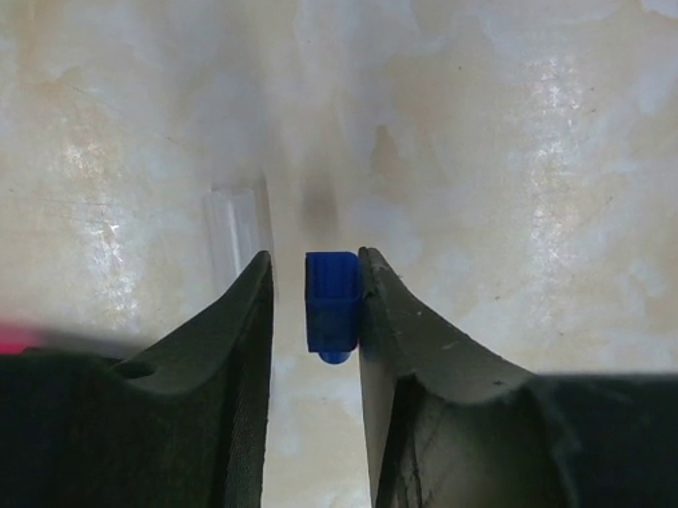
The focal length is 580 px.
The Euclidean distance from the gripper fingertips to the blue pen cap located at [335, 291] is 2.7 centimetres.
